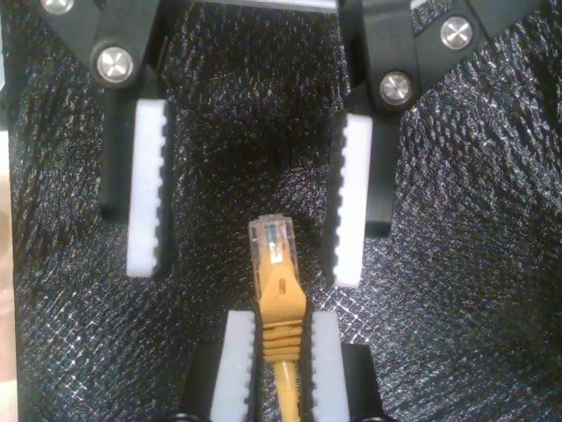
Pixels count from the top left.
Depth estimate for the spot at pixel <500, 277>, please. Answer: about 45.2 centimeters
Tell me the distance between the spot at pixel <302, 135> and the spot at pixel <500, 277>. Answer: about 20.7 centimeters
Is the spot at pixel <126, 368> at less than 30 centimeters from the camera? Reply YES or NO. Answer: NO
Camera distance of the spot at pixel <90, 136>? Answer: about 47.4 centimeters
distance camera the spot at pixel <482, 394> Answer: about 44.2 centimeters
